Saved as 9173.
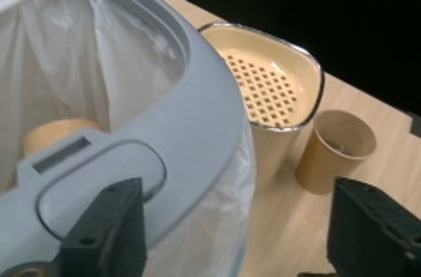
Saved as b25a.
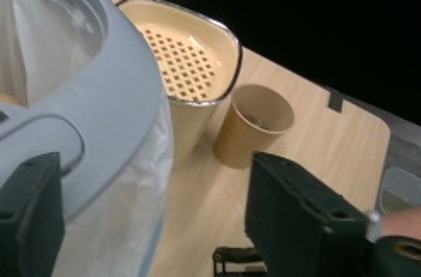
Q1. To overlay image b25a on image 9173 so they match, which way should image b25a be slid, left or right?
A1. Right.

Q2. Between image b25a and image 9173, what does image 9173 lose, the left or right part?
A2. Right.

